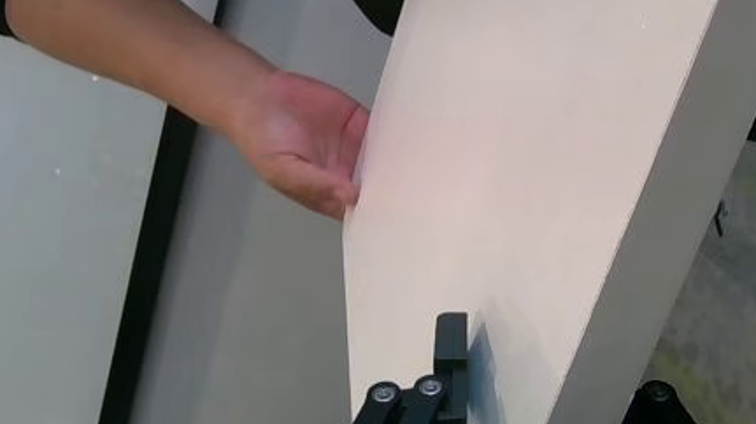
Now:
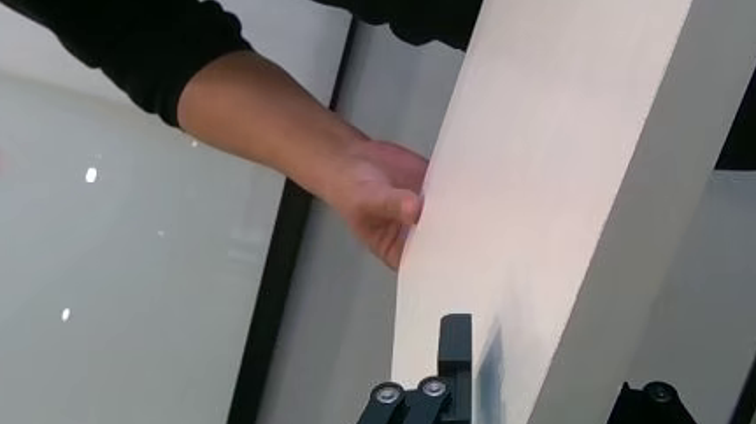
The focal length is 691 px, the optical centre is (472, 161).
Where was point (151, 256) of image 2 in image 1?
[20, 181]
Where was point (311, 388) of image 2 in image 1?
[203, 315]
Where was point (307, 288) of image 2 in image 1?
[195, 213]
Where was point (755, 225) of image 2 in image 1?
hidden
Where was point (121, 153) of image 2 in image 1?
out of view
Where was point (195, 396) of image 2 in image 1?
[77, 327]
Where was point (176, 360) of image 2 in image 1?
[54, 289]
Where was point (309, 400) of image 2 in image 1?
[201, 327]
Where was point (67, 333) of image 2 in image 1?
out of view
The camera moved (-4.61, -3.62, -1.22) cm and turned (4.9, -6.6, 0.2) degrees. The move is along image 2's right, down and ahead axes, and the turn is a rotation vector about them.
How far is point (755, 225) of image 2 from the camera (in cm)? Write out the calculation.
Same point in image 1: hidden, so can't triangulate
Estimated depth ≈ 139.5 cm
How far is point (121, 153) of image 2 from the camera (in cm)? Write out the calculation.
Same point in image 1: out of view, so can't triangulate
Estimated depth ≈ 120.2 cm
